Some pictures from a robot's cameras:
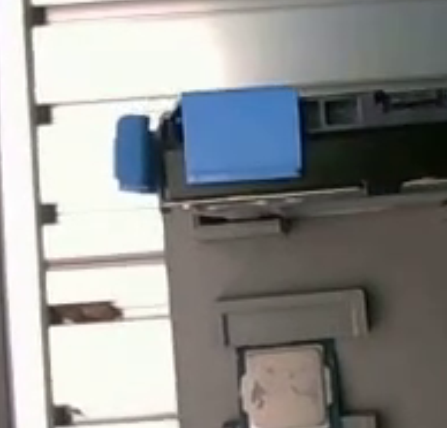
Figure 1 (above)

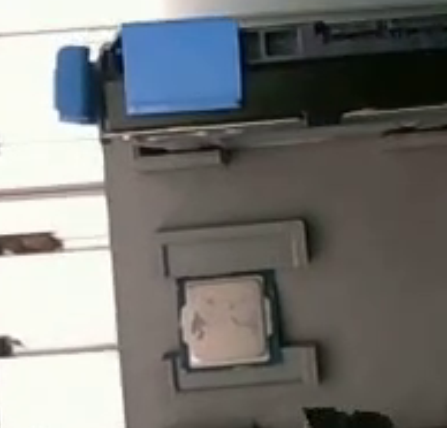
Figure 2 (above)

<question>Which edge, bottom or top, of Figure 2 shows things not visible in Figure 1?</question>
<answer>Bottom.</answer>
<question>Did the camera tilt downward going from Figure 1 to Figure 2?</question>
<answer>Yes.</answer>
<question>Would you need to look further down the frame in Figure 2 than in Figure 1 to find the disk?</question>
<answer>No.</answer>
